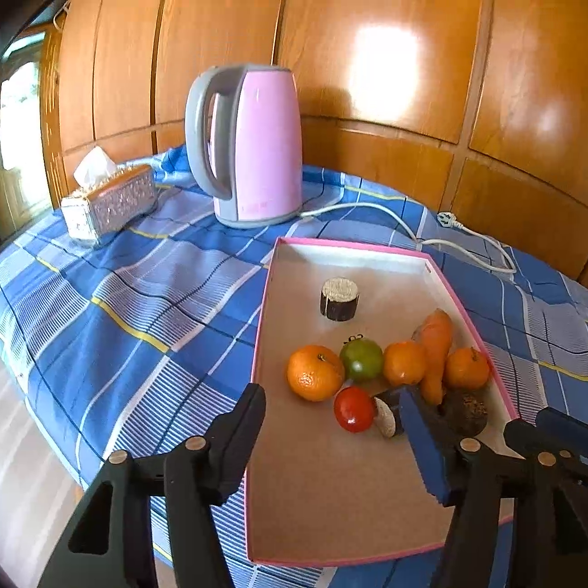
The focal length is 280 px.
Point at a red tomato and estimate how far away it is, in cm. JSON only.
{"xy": [355, 409], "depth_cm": 16.8}
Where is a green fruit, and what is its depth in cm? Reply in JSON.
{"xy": [362, 358], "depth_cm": 19.4}
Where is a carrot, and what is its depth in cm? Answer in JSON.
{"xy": [433, 334], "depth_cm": 22.9}
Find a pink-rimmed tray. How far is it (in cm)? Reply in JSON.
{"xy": [329, 497], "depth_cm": 14.2}
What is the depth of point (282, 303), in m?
0.26
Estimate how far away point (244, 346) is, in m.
0.22
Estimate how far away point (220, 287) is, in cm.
27.1
